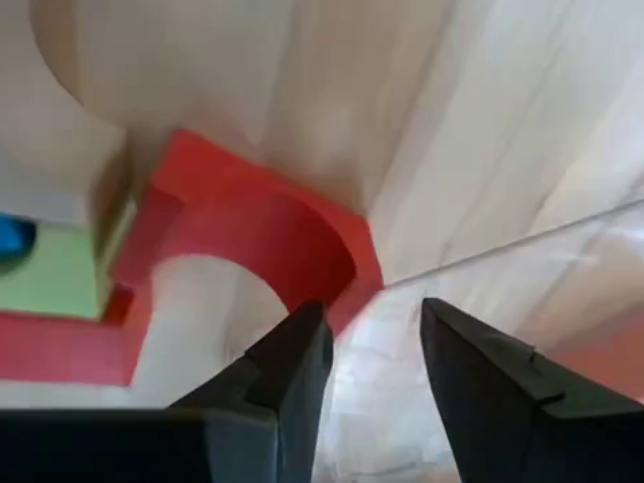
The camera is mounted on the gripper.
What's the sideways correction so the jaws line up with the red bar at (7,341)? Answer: 9.8 centimeters to the left.
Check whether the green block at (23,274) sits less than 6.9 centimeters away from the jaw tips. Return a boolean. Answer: False
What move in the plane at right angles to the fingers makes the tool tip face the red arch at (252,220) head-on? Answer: 3.4 centimeters to the left; 1.9 centimeters up.
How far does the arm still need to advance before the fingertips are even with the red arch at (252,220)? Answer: 2.2 centimeters.
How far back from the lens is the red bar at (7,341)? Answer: 11.5 centimeters.
